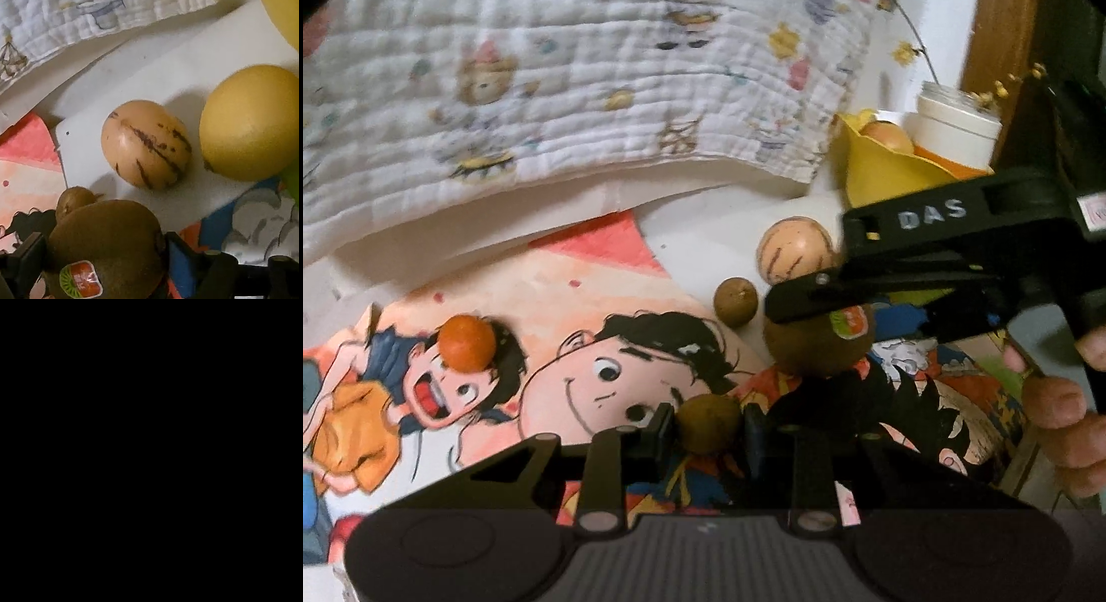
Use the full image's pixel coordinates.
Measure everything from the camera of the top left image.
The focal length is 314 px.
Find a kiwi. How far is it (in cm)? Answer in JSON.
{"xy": [107, 255], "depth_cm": 11.8}
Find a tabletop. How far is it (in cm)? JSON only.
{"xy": [145, 72], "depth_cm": 24.7}
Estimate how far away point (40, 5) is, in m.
0.177
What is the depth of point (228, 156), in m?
0.138
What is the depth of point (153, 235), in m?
0.130
